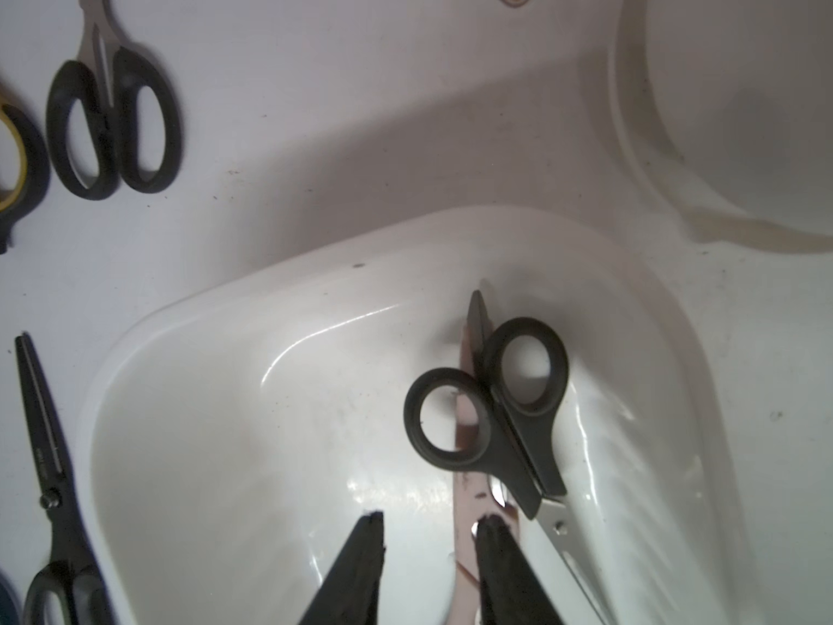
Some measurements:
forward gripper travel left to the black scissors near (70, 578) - 4.8 cm
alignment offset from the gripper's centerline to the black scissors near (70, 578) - 17.8 cm to the left / 10.1 cm down
